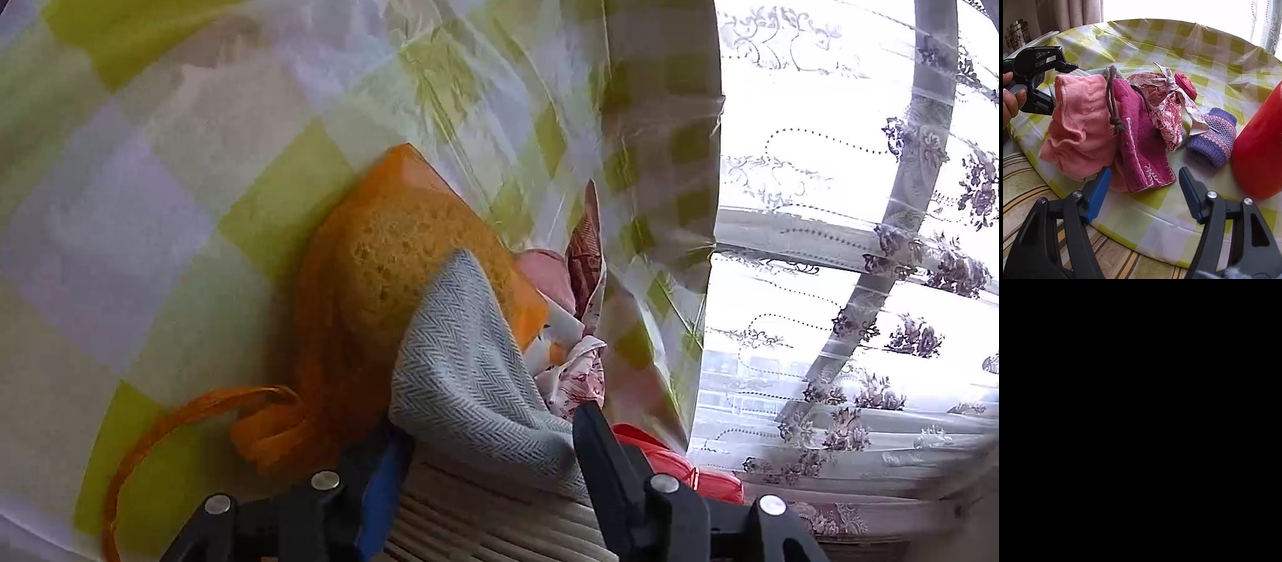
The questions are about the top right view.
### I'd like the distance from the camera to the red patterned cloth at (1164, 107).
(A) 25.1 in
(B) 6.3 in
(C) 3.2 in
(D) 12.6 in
B

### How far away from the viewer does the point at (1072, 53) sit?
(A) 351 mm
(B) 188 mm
A

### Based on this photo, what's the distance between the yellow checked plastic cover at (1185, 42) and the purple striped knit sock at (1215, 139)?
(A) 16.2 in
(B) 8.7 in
A

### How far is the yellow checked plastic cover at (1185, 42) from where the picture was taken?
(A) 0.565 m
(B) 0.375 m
B

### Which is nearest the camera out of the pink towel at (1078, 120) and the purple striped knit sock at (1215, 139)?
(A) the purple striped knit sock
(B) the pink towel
B

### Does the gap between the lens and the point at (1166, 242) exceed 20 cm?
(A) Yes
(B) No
B

